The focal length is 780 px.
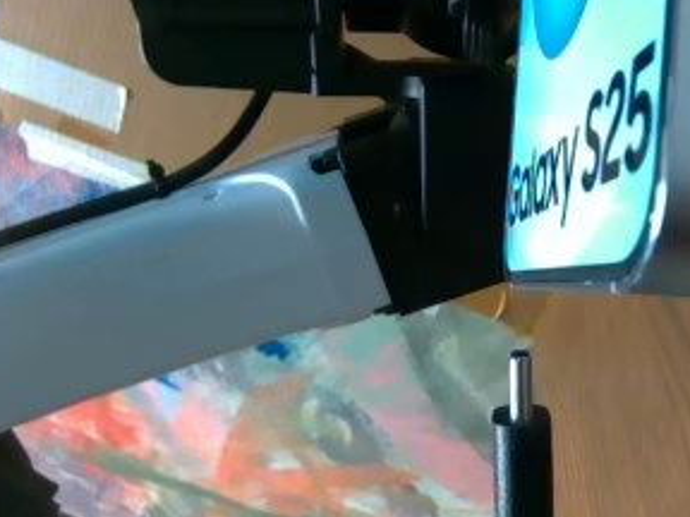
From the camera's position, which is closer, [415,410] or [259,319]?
[259,319]

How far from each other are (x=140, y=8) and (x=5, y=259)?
0.085m

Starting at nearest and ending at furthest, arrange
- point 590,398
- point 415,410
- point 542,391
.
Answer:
point 590,398, point 542,391, point 415,410

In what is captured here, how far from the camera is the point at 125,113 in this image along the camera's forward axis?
2.706 ft

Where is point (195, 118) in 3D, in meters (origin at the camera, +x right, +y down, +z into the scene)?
(-0.140, -0.136, 0.815)

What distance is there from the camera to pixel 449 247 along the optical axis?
24.0 cm

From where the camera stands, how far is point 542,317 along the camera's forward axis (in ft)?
2.787

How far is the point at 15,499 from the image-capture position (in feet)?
1.113

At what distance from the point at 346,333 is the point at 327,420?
5.57 inches

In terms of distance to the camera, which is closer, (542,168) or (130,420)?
(542,168)

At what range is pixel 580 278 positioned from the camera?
6.7cm

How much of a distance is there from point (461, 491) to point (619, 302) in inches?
18.78

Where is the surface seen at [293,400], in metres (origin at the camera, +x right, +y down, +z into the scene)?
(-0.061, 0.181, 1.006)

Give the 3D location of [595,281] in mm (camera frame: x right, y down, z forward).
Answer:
(21, 2, 62)

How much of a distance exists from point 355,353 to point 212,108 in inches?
12.92

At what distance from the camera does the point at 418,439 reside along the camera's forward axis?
3.306 feet

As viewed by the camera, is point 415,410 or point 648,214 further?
point 415,410

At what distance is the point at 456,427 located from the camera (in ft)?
3.247

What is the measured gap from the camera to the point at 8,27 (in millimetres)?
800

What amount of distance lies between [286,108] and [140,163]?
19.7cm

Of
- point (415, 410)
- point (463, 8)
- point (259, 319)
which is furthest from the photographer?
point (415, 410)

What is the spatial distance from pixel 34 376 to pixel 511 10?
0.184 meters

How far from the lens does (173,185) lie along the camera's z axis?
260mm
